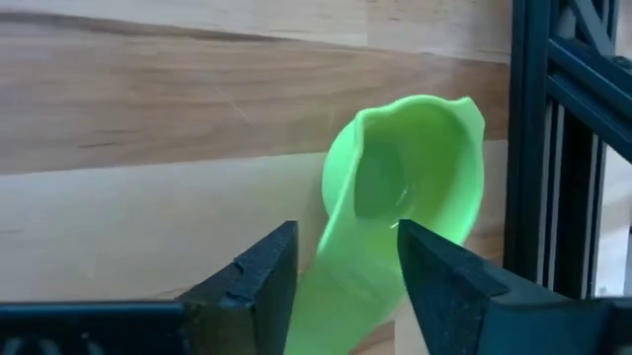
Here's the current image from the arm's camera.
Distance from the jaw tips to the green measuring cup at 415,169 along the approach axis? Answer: Still 0.042 m.
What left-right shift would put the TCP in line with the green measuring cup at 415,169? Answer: Roughly 0.032 m to the right.
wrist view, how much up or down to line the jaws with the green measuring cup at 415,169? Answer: 0.008 m up.
